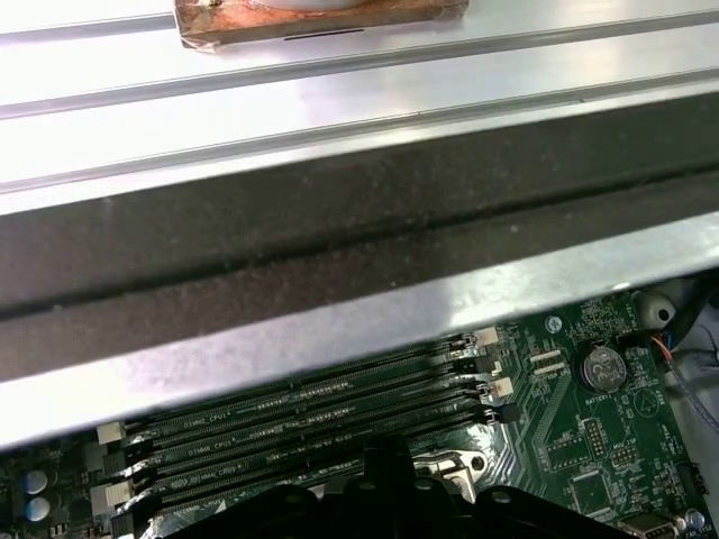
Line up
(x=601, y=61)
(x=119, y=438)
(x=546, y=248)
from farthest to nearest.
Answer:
(x=601, y=61), (x=119, y=438), (x=546, y=248)

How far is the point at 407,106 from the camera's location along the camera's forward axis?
0.237 metres

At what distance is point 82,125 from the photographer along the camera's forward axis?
21.4 centimetres

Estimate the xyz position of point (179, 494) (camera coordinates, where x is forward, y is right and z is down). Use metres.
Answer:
(0.165, -0.068, 0.083)

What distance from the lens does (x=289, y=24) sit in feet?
0.754

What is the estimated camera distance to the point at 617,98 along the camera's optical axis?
0.258m

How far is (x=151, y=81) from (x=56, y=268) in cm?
22.5

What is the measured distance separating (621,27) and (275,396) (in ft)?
0.961

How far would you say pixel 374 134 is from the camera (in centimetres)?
23.1

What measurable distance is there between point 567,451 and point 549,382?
0.098 feet

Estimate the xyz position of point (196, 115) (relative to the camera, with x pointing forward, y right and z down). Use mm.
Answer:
(222, -82, -80)

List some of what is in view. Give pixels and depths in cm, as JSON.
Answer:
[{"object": "case wall", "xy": [337, 326], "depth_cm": 3.9}]

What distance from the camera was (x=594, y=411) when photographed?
195 mm

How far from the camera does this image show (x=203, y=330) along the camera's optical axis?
37 millimetres

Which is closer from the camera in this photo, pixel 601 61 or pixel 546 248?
pixel 546 248

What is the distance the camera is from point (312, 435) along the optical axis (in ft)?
0.578

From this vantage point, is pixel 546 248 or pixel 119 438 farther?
pixel 119 438

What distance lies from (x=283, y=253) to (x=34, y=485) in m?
0.176
